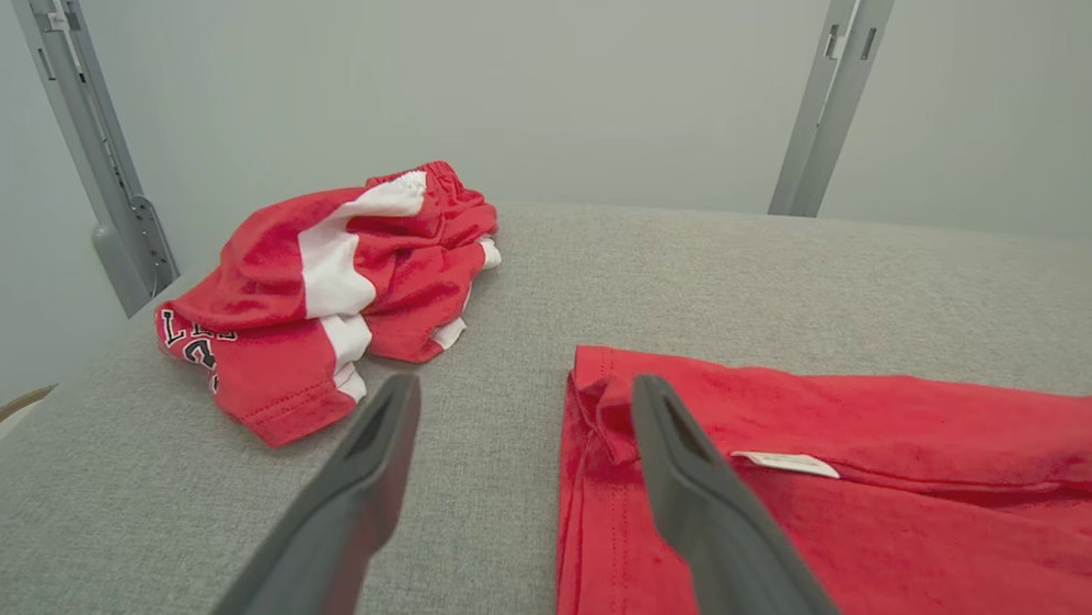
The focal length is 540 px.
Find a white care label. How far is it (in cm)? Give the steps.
Position in the image: (795, 463)
Edges: (733, 452), (835, 469)
Apparent span = √((835 - 733)² + (469 - 452)²) = 103 px
Real span ≈ 3.9 cm
Distance from the camera = focal length · real span / apparent span = 540 · 3.9 / 103 = 20.4 cm
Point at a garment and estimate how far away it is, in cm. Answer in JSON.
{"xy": [353, 262], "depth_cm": 28.5}
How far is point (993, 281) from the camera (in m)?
0.369
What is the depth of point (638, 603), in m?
0.184
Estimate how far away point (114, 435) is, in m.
0.258
